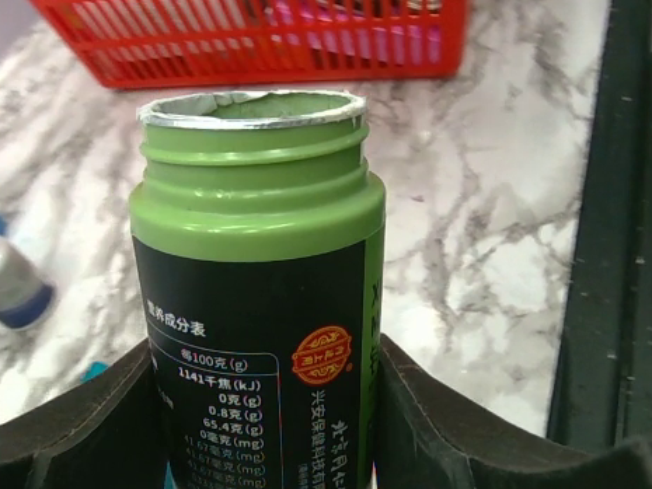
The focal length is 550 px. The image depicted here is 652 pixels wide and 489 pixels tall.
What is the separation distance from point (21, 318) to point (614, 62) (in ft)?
1.679

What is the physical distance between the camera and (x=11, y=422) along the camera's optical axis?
84mm

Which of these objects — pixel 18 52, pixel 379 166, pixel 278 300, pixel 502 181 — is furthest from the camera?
pixel 18 52

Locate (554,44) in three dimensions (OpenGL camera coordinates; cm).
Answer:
(19.5, 17.1, -48.9)

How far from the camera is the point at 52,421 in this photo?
84 millimetres

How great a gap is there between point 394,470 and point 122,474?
5.0cm

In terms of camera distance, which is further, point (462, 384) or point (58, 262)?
point (58, 262)

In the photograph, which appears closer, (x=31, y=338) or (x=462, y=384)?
(x=462, y=384)

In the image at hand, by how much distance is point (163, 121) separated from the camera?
8.8cm

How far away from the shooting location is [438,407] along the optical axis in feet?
0.306

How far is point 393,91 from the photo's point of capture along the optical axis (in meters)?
0.496

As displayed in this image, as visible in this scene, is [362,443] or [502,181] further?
[502,181]

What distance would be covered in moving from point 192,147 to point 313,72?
0.448 meters

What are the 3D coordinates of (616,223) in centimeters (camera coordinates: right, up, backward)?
(19.1, 1.3, -37.1)

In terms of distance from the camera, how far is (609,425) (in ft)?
0.968

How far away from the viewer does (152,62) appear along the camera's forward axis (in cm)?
54.4

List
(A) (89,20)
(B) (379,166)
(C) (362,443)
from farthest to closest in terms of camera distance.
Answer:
(A) (89,20), (B) (379,166), (C) (362,443)

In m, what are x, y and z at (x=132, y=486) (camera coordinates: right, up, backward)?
(-0.036, -0.046, -0.099)

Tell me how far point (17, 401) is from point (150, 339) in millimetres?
344

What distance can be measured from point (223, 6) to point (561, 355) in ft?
1.217

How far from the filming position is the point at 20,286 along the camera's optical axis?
39.4 centimetres

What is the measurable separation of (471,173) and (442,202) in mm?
35

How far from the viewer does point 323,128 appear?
0.089m
